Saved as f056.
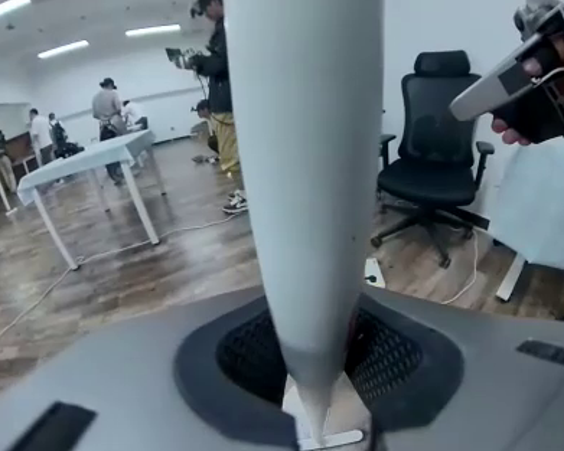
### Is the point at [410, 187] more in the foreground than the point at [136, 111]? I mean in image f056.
yes

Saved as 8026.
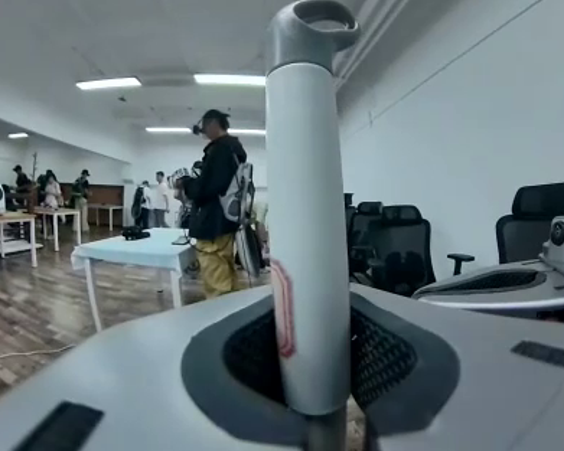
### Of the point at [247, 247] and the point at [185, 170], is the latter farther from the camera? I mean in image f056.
yes

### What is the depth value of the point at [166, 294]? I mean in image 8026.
About 248.8 cm from the camera.

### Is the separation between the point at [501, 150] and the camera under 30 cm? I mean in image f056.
no

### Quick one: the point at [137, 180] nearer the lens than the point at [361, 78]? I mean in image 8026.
no

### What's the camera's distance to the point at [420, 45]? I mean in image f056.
Roughly 98.3 cm from the viewpoint.

